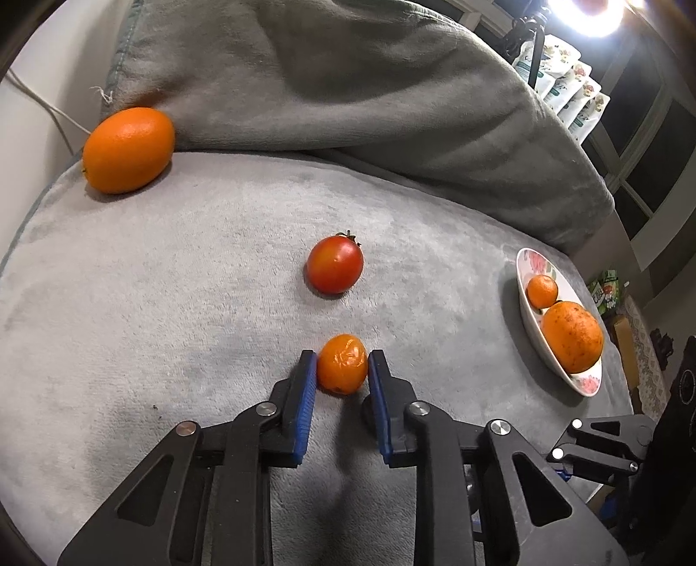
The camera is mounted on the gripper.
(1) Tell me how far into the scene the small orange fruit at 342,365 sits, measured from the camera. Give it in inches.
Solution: 4.5
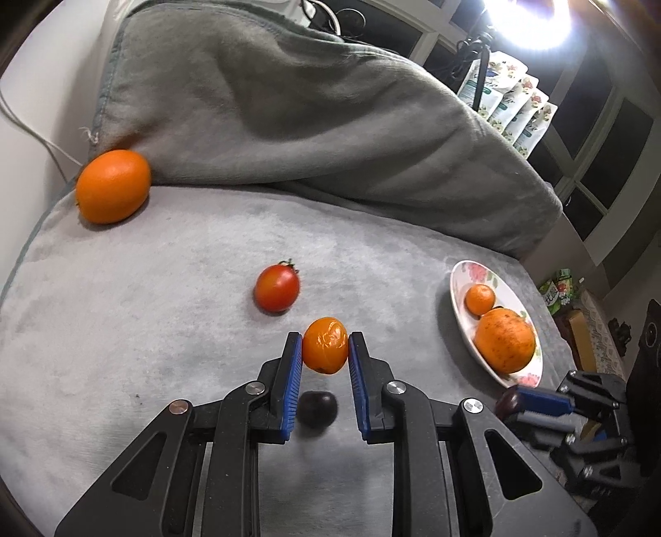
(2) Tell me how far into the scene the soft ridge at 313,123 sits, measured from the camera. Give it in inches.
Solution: 9.1
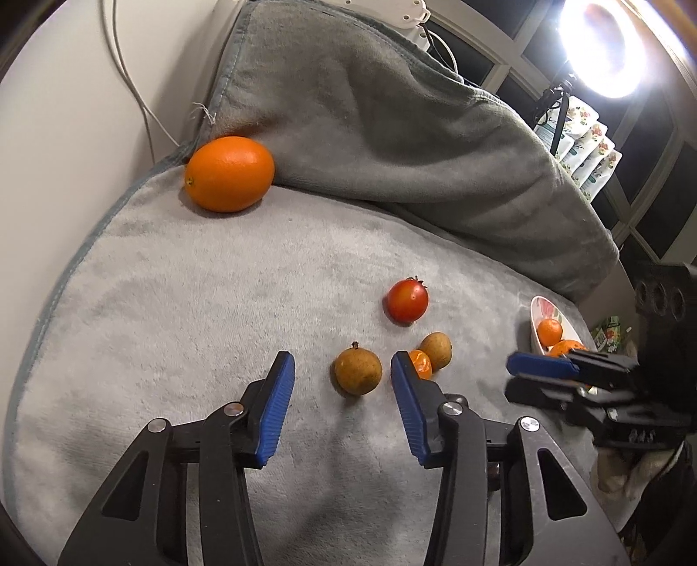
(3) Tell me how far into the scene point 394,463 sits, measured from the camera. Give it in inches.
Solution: 4.9
